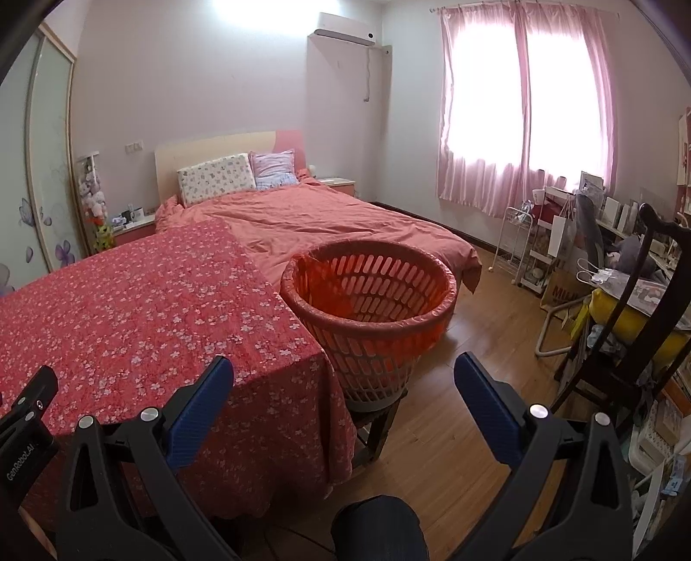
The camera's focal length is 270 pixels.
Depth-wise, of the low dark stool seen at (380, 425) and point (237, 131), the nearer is the low dark stool seen at (380, 425).
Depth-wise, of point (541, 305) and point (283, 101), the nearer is point (541, 305).
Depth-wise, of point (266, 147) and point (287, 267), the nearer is point (287, 267).
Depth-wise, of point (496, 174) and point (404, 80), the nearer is point (496, 174).
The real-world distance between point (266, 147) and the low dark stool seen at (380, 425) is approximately 2.43 m.
